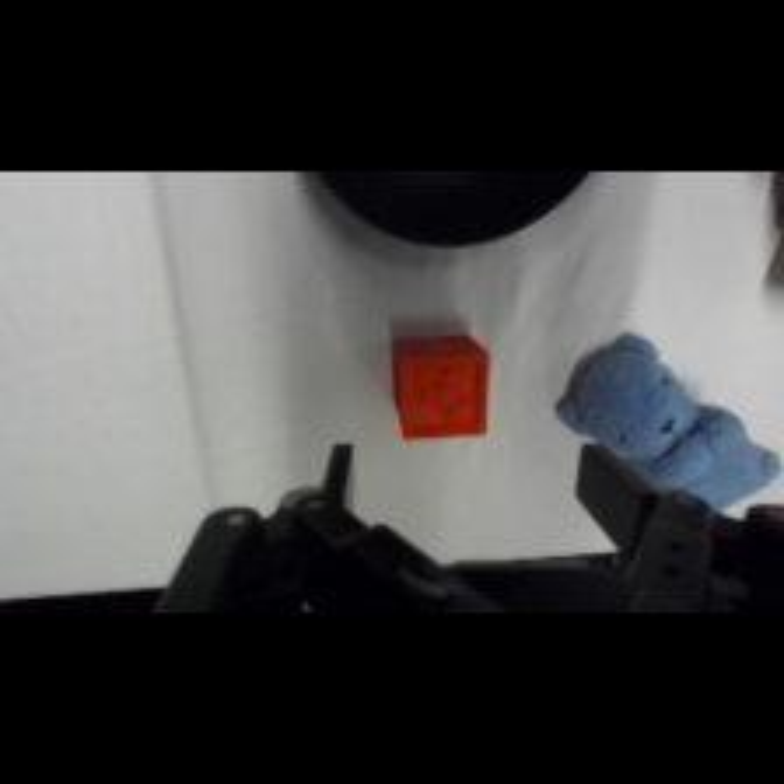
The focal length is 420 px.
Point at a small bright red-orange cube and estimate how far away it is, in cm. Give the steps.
Location: (442, 386)
Edge pixels: (397, 388), (488, 388)
Size in pixels = 488 - 397 = 91 px
Actual size ≈ 5.6 cm
Depth = focal length · actual size / size in pixels = 420 · 5.6 / 91 = 25.8 cm
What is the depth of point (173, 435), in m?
0.33
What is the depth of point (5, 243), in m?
0.28
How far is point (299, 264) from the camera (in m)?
0.29
